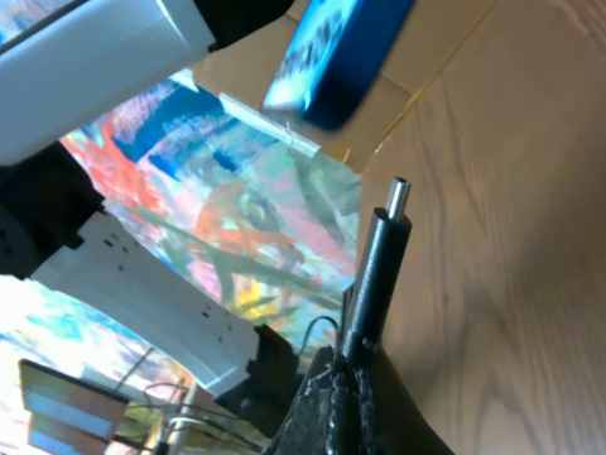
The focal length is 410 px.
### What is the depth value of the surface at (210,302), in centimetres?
41.6

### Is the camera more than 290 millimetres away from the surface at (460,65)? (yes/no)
Yes.

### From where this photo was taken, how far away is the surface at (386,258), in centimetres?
8.4

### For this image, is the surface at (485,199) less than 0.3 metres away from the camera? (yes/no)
No.

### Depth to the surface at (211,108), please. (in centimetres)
89.7

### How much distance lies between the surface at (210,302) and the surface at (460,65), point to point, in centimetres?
54.8

